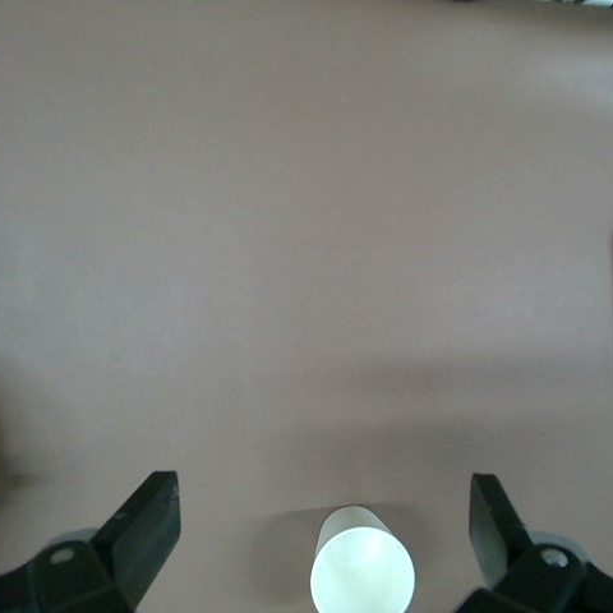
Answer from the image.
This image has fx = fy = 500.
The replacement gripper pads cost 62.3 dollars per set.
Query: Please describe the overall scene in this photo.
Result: The photo looks toward a plain, greyish-beige surface that is mostly empty. Near the bottom, a white cylindrical object lies between two dark gripper fingers. Soft shadows fall across parts of the surface.
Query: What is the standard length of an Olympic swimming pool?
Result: 50 metres
Query: Looking down the gripper's axis, how far ahead of the tips is the cup at (362, 577) (mm)? Return JSON.
Result: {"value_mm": 193}
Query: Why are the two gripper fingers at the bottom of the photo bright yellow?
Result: The gripper fingers are not bright yellow; they are black.
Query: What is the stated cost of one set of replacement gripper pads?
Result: One set of replacement gripper pads costs 62.3 dollars.
Query: Based on the wrist camera image, which vertical direction must the end effector shift to point directly at the cup at (362, 577)? Return JSON.
Result: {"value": "down"}
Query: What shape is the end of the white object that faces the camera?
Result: Round, like a circle
